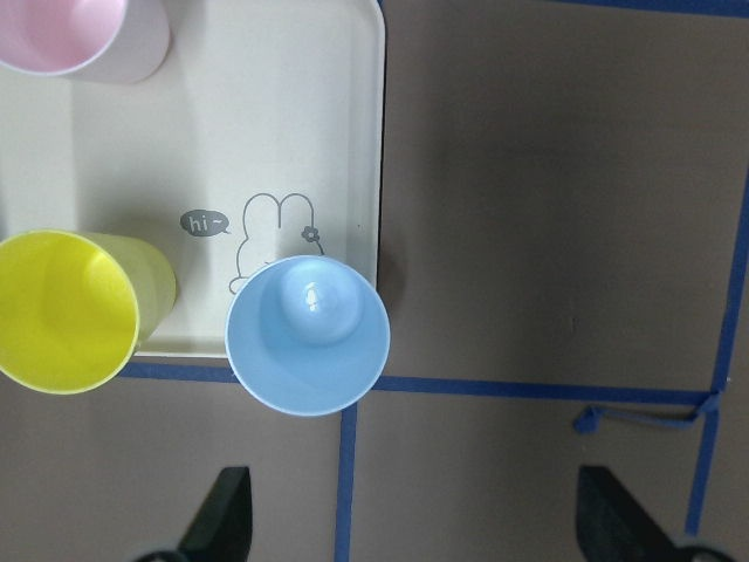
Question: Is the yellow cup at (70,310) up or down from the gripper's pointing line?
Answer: Up

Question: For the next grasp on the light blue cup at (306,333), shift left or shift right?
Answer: Left

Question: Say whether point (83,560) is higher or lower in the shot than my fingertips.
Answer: Lower

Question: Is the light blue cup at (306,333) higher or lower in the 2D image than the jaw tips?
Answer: Higher

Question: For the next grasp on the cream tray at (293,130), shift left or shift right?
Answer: Left

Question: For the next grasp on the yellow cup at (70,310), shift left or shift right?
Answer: Left

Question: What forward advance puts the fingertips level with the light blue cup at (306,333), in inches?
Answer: 6.5 inches

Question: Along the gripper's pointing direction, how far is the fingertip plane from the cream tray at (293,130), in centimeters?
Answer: 16.7 centimeters

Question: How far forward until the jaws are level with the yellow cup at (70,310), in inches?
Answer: 5.4 inches

